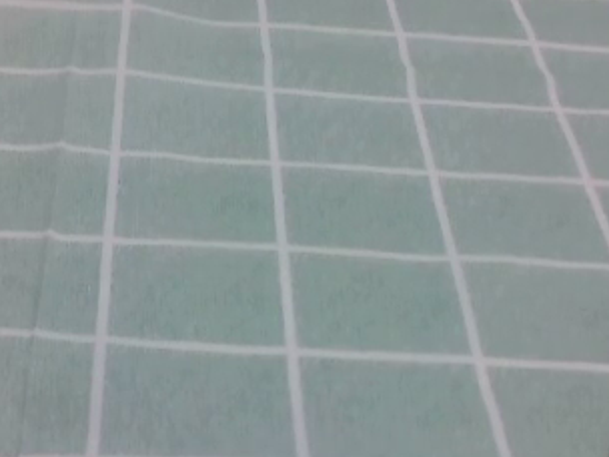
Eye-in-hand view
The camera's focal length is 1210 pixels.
How far does the camera sit from the spot at (391,23), in centimeters? Just the number.
Answer: 45.4
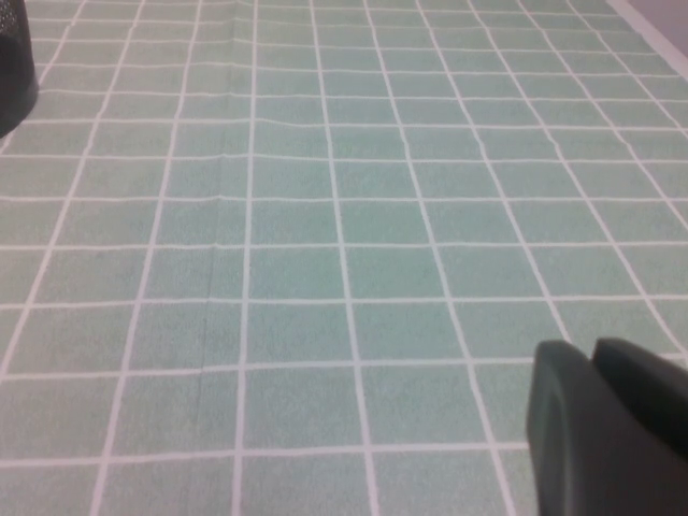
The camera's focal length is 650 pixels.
How far does the camera sit from the spot at (635,484), in centimeters? Just the number.
Answer: 7.6
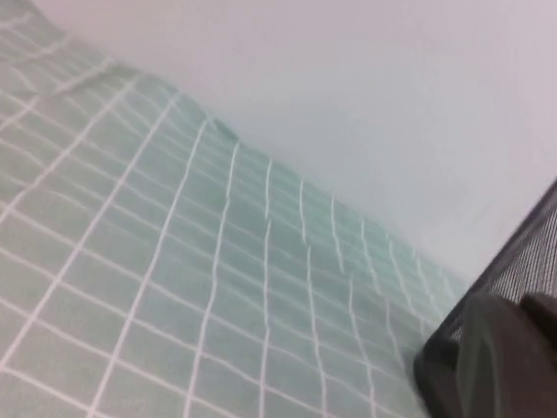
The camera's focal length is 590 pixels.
How far does the camera sit from the spot at (475,15), in centimeters? Just the number.
Answer: 68.1
